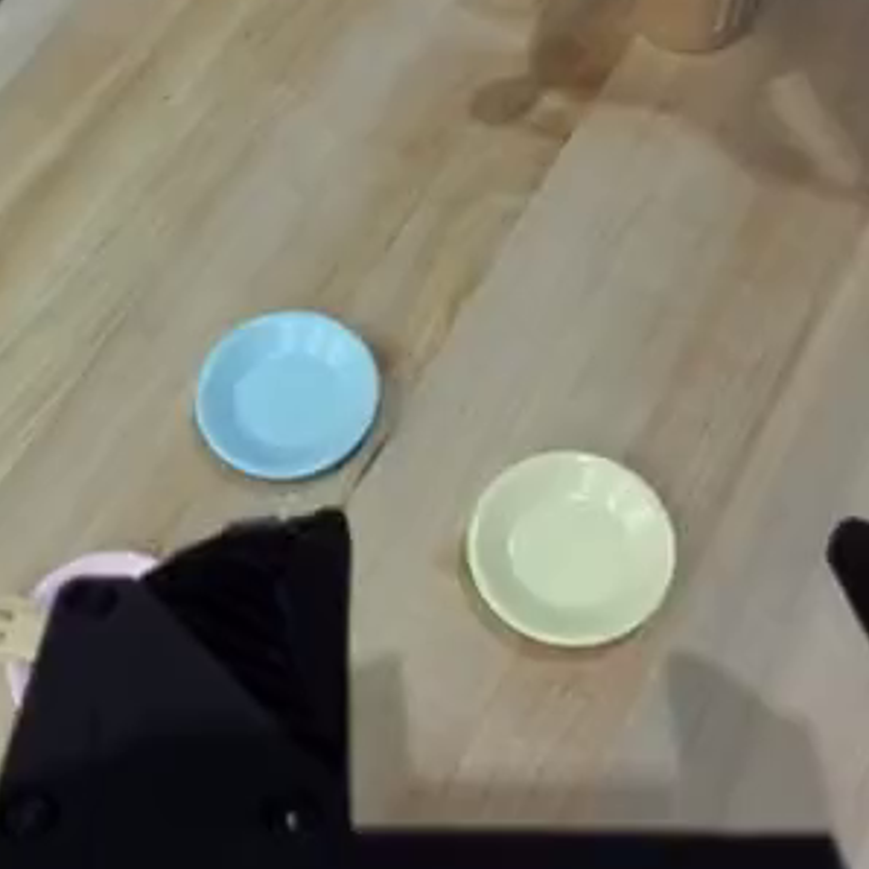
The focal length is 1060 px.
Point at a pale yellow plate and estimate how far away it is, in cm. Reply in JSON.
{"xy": [573, 549], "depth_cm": 41.9}
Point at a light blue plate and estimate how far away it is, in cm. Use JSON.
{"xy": [287, 400], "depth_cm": 45.9}
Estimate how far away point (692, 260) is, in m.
0.469
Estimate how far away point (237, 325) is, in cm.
48.1
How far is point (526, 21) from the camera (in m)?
0.533
